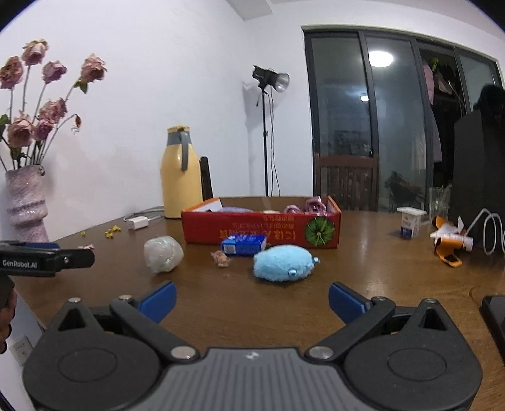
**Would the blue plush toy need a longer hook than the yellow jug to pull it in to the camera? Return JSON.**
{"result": "no"}

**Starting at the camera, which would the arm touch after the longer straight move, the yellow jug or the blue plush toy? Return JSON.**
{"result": "the yellow jug"}

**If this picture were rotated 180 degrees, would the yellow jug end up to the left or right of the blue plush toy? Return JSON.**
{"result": "right"}

